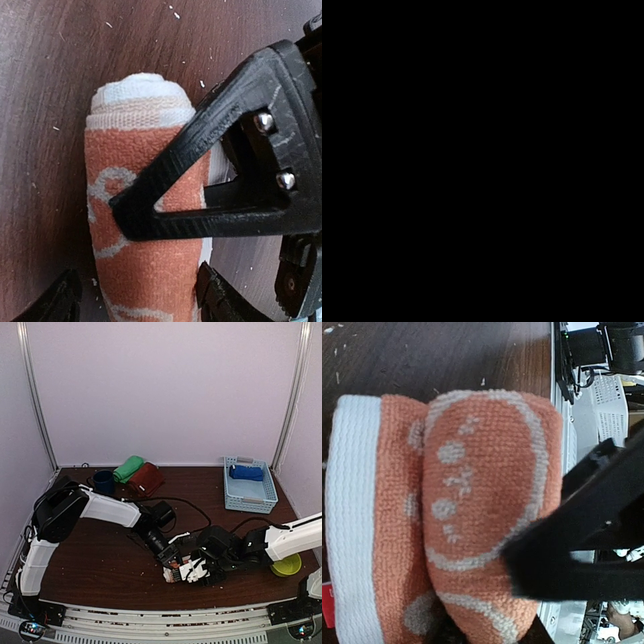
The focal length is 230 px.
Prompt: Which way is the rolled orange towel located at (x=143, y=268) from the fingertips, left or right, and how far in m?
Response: I'd say 0.001 m to the right.

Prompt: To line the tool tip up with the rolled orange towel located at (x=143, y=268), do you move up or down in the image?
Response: Direction: up.

